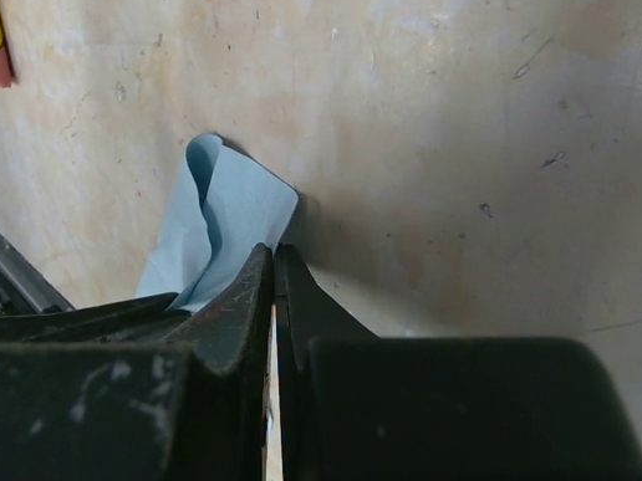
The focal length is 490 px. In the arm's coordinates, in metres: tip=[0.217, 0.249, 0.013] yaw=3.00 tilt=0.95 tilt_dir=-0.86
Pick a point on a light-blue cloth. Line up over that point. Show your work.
Light-blue cloth: at (229, 206)
Going straight down, the gripper lands at: (292, 247)
Error right in the picture ~ -0.026 m
Error up in the picture ~ 0.007 m
Picture right, in the arm's axes = (cos(yaw), sin(yaw)) = (cos(3.00), sin(3.00)) = (-0.990, 0.141)
Picture up, in the arm's axes = (-sin(yaw), cos(yaw)) = (-0.141, -0.990)
Move = error right * picture right + error up * picture up = -0.026 * (-0.990, 0.141) + 0.007 * (-0.141, -0.990) = (0.025, -0.011) m
New position = tip + move = (0.217, 0.249) + (0.025, -0.011) = (0.242, 0.238) m
Length of the move = sqrt(0.025**2 + (-0.011)**2) = 0.027 m
Already lined up (within 0.02 m)? 0.027 >= 0.02, so no
